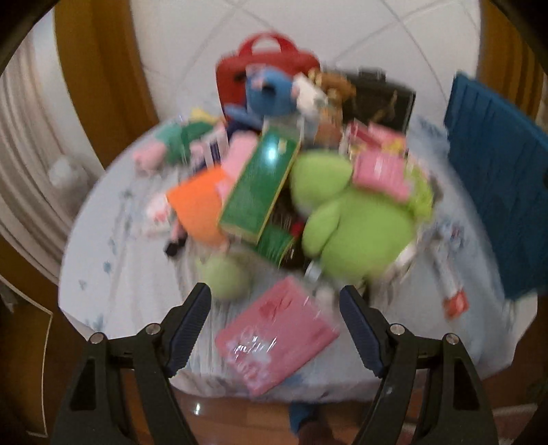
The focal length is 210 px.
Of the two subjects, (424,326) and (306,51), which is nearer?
(424,326)

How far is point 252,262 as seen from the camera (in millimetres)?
308

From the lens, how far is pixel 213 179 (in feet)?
0.928

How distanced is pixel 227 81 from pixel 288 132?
33.2 cm

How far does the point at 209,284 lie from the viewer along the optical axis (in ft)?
0.818

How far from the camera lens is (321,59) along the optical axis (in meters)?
0.563

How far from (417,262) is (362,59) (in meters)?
0.728

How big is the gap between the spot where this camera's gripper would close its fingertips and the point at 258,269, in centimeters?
17.4

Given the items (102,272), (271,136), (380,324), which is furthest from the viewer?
(102,272)

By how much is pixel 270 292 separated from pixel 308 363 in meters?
0.108

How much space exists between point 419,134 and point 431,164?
0.202 meters

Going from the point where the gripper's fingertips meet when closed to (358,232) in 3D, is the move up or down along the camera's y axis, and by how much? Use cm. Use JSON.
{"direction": "up", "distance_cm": 3.1}

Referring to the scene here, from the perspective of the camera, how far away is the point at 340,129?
27.4 centimetres

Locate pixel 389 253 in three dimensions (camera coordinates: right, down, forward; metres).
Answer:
(0.110, 0.023, 0.175)

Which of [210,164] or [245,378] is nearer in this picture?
[245,378]

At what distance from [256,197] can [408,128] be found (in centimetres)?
68.4

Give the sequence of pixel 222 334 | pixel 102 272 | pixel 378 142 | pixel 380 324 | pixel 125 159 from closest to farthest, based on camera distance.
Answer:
1. pixel 380 324
2. pixel 222 334
3. pixel 102 272
4. pixel 378 142
5. pixel 125 159

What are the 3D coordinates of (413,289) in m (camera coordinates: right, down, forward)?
(0.214, 0.093, 0.260)

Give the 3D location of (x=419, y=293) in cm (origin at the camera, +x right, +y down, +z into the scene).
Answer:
(22.4, 10.0, 25.4)

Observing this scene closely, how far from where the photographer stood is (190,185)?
0.925 feet

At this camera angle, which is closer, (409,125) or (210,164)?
(210,164)

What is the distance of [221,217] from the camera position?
0.225m

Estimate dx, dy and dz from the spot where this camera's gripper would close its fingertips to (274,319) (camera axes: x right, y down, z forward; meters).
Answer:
(0.002, 0.056, 0.066)

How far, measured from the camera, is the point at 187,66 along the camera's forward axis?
59.5 centimetres

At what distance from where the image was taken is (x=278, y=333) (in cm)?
18.8

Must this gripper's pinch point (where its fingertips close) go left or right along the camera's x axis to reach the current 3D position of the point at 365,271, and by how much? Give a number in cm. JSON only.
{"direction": "right", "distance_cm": 8.6}

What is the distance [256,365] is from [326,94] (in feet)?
1.680
